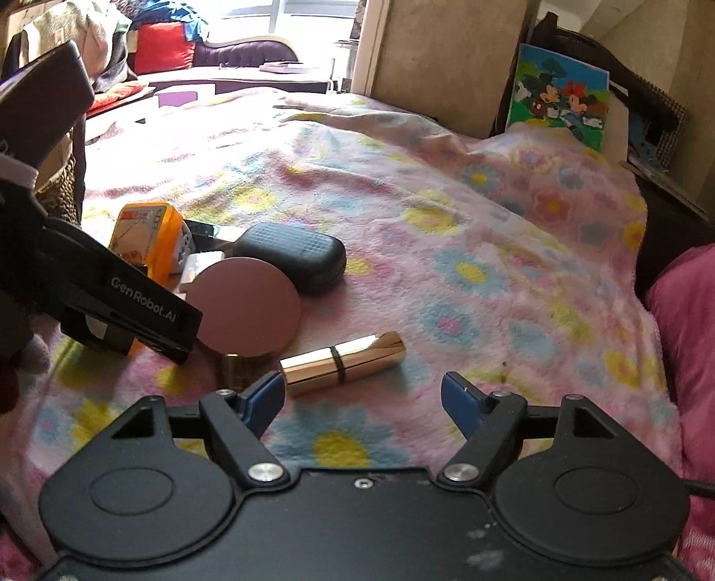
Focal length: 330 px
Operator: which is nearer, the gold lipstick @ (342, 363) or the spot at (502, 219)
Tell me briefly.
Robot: The gold lipstick @ (342, 363), it seems.
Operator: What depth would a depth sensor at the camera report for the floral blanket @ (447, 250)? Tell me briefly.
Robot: Depth: 285mm.
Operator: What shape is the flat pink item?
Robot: Round, like a disc
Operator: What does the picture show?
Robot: A black gripper faces a bed-like surface with a soft patterned cover, where a few small objects are grouped on the left beside a second gripper arm.
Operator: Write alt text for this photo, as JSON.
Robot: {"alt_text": "Robot gripper jaws in front of small items lying on a pastel flowered blanket in a sunlit room"}
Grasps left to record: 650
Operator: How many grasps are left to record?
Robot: 650 grasps
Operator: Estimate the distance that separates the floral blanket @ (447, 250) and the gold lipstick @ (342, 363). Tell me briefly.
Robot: Roughly 157mm in a straight line.
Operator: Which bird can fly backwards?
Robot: The hummingbird
